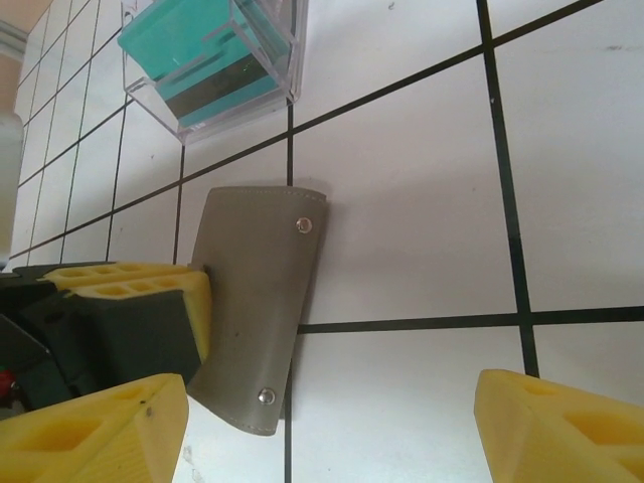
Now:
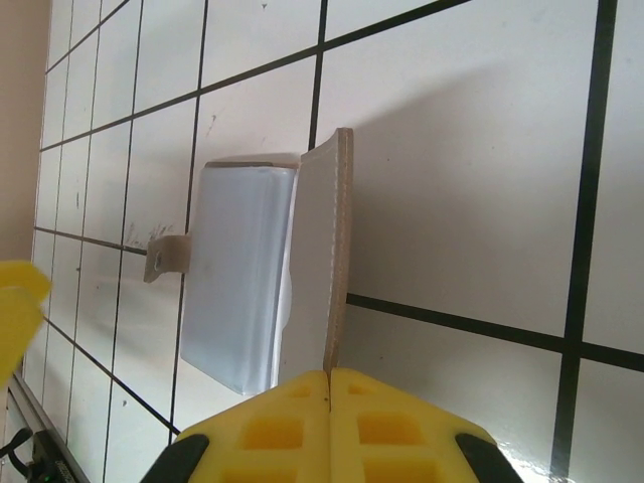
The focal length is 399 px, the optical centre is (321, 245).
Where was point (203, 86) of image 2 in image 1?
[115, 206]
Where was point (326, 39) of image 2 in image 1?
[184, 176]
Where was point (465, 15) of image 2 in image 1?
[243, 163]
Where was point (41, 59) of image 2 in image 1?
out of view
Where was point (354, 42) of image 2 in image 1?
[197, 178]
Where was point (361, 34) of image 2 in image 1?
[200, 173]
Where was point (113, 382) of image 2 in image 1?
hidden
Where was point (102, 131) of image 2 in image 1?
[40, 246]
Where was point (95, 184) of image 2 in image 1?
hidden
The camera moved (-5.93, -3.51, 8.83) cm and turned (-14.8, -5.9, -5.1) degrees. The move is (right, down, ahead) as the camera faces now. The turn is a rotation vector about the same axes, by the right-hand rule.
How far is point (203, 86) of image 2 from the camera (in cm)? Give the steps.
Same point in image 1: (115, 206)
Lens distortion: small
Without the rotation = (115, 206) rotated by (14.8, 5.9, 5.1) degrees = (162, 84)
Parallax in x = 162 - 203 = -41 px
Pixels from centre = 162 - 321 = -159 px
Depth = (focal length × move right - pixels from centre × move ahead) / parallax = (399 × (-5.93) - (-159) × 8.83) / (-41) = (-2366.07 - (-1403.97)) / (-41) = -962.1 / (-41) = 23.5 cm
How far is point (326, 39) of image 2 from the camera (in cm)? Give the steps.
Same point in image 1: (184, 176)
Lens distortion: small
Without the rotation = (184, 176) rotated by (14.8, 5.9, 5.1) degrees = (231, 55)
Parallax in x = 231 - 326 = -95 px
Pixels from centre = 231 - 321 = -90 px
Depth = (focal length × move right - pixels from centre × move ahead) / parallax = (399 × (-5.93) - (-90) × 8.83) / (-95) = (-2366.07 - (-794.7)) / (-95) = -1571.37 / (-95) = 16.5 cm
